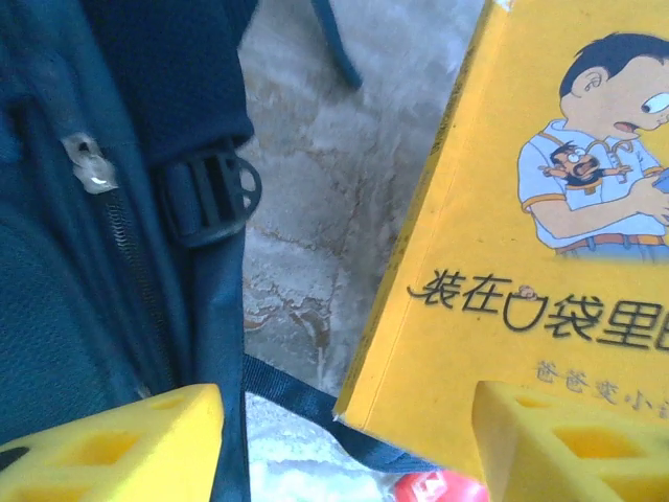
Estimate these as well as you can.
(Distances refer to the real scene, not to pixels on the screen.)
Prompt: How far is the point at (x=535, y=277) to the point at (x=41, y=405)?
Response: ~16.1 cm

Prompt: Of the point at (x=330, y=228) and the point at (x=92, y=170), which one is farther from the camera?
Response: the point at (x=330, y=228)

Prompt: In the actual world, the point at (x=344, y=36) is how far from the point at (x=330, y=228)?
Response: ~12.8 cm

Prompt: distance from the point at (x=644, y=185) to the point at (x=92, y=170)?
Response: ~19.0 cm

